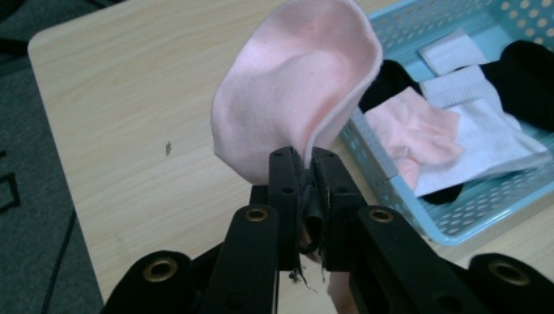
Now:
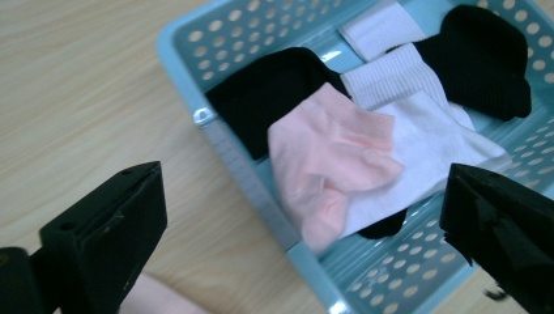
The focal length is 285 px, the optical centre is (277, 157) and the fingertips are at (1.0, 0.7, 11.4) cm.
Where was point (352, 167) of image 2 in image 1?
[424, 147]
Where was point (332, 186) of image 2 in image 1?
[410, 156]
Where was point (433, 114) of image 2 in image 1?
[490, 116]
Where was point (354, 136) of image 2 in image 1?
[427, 126]
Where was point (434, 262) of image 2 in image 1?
[485, 209]
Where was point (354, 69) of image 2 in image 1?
[430, 80]
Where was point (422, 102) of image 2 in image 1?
[483, 106]
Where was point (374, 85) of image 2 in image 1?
[444, 93]
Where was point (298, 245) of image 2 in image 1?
[398, 176]
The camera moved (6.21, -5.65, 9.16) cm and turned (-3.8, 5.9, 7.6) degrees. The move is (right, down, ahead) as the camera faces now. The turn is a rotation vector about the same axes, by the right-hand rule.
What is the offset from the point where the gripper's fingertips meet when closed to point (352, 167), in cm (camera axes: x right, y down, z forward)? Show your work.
Match in image 1: (424, 147)
Lens distortion: small
Without the rotation = (424, 147) rotated by (3.8, -5.9, -7.6) degrees = (386, 112)
Disparity in y = 112 − 167 = -55 px
Pixels from centre = 112 − 157 = -45 px
Depth = (focal length × move down − pixels from centre × move ahead) / disparity = (285 × (-5.65) − (-45) × 9.16) / (-55) = (-1610.25 − (-412.2)) / (-55) = -1198.05 / (-55) = 21.8 cm
Right of the camera = (x − centre x) × depth / focal length = (352 − 277) × 21.8 / 285 = 5.7 cm
Down from the camera = (y − centre y) × depth / focal length = (167 − 157) × 21.8 / 285 = 0.8 cm
Offset = (right, down, depth) − fingertips = (5.7, 0.8, 21.8) − (1.0, 0.7, 11.4) = (4.7, 0.1, 10.4) cm
Would the fingertips close on that exact spot? no
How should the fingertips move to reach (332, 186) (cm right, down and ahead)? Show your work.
Match in image 1: (410, 156)
Lens distortion: small
Without the rotation = (410, 156) rotated by (3.8, -5.9, -7.6) degrees = (374, 122)
Disparity in y = 122 − 186 = -64 px
Pixels from centre = 122 − 157 = -35 px
Depth = (focal length × move down − pixels from centre × move ahead) / disparity = (285 × (-5.65) − (-35) × 9.16) / (-64) = (-1610.25 − (-320.6)) / (-64) = -1289.65 / (-64) = 20.2 cm
Right of the camera = (x − centre x) × depth / focal length = (332 − 277) × 20.2 / 285 = 3.9 cm
Down from the camera = (y − centre y) × depth / focal length = (186 − 157) × 20.2 / 285 = 2.1 cm
Offset = (right, down, depth) − fingertips = (3.9, 2.1, 20.2) − (1.0, 0.7, 11.4) = (2.9, 1.4, 8.8) cm
Would the fingertips close on that exact spot? no
